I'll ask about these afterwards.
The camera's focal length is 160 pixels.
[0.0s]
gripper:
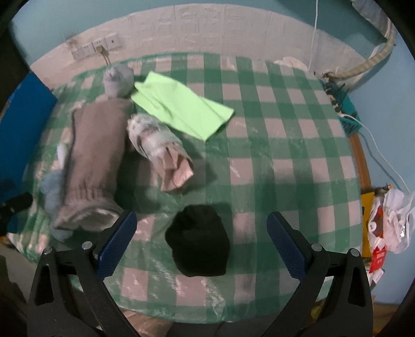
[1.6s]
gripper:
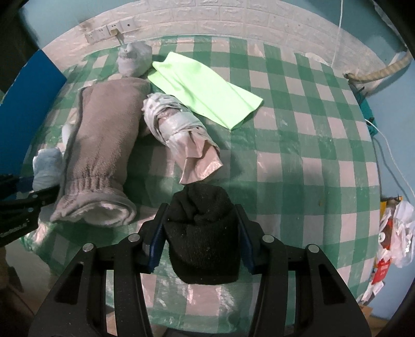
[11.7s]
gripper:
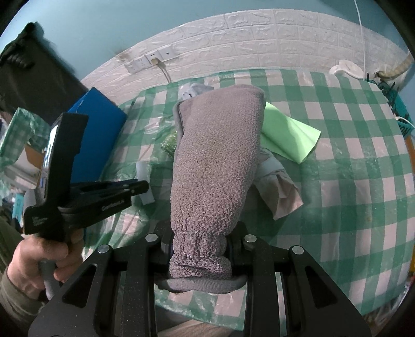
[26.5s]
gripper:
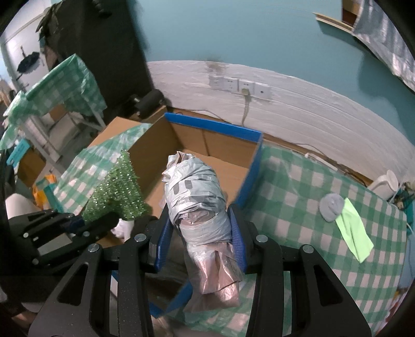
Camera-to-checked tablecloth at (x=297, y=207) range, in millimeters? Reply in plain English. About 282 mm from the camera.
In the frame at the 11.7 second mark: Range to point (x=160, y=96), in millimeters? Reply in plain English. About 320 mm.
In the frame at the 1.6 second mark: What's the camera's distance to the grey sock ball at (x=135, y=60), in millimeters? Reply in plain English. I'd estimate 179 mm.
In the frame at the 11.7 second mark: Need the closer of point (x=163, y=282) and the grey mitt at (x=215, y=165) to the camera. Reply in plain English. It's point (x=163, y=282).
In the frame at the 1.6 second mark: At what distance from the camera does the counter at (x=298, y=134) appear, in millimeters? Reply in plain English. Approximately 173 mm.
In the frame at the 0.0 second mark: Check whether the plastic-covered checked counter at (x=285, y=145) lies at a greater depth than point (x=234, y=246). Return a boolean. True
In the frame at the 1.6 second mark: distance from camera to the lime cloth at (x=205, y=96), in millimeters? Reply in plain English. Somewhere near 187 mm.
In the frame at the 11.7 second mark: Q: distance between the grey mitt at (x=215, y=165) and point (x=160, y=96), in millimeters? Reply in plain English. ~285 mm
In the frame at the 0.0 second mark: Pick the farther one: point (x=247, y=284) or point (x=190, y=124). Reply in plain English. Looks like point (x=190, y=124).
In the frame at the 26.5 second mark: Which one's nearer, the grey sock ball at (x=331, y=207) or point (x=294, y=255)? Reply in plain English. Point (x=294, y=255), I think.
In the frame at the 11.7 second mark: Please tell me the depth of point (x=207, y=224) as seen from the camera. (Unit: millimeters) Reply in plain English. It's roughly 81 mm from the lens.
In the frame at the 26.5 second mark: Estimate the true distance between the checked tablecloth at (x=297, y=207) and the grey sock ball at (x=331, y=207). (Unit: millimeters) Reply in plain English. roughly 76 mm
